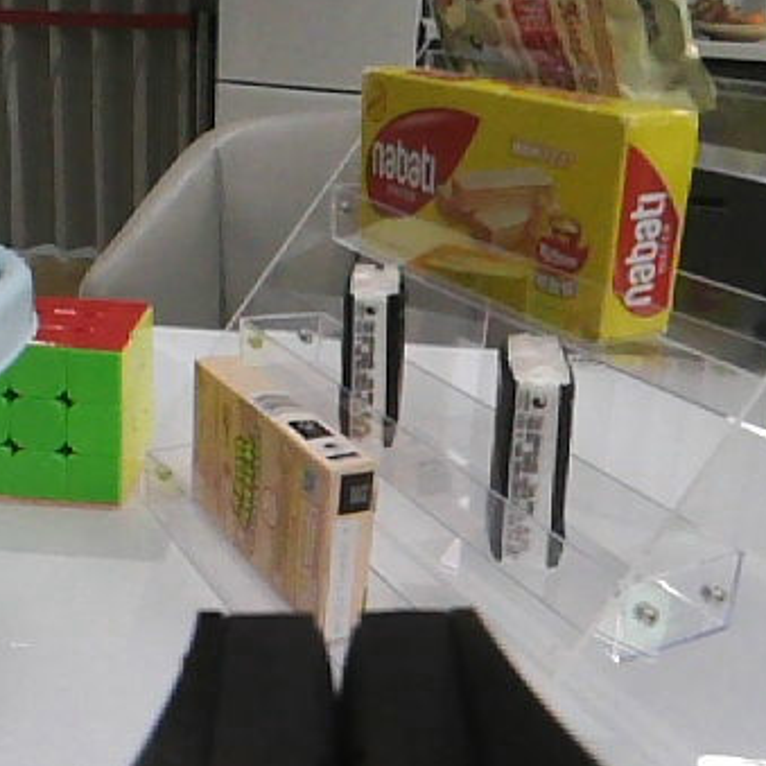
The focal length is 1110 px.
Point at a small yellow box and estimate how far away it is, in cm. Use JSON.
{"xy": [534, 195], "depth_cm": 46.6}
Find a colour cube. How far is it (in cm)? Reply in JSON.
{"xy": [62, 430], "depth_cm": 59.2}
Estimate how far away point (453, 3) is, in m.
0.552
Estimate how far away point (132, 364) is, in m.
0.601
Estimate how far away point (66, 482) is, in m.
0.603
